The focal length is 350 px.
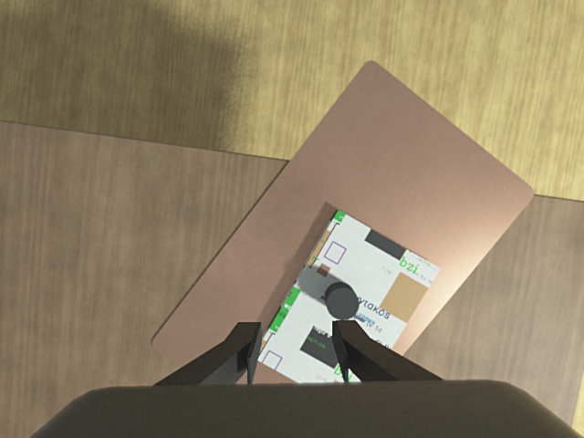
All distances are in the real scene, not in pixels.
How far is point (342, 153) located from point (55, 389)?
1.618 feet

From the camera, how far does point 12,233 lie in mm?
456

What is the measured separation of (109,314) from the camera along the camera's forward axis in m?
0.46

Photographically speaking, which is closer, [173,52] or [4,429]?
[4,429]

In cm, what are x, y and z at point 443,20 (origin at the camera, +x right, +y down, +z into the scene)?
(46.1, -60.5, 107.1)

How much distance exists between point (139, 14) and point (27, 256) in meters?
0.93

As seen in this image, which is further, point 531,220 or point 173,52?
point 173,52

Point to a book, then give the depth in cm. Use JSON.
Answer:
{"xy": [378, 288], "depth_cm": 44.3}

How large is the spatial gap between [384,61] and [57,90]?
3.350ft

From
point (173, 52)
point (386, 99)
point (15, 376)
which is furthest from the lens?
point (173, 52)

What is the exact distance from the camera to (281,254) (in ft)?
1.49

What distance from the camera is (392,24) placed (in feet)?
3.52

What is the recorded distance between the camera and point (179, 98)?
109.3 cm

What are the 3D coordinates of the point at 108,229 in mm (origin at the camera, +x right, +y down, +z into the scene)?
(-238, 14, 455)

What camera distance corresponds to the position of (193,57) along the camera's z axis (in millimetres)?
1084

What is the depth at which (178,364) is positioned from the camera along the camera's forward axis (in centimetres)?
46.6

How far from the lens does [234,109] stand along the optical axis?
109.5 cm

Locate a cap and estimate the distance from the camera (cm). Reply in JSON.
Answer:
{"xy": [341, 301], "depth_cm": 41.5}

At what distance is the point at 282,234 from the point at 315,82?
0.78 meters
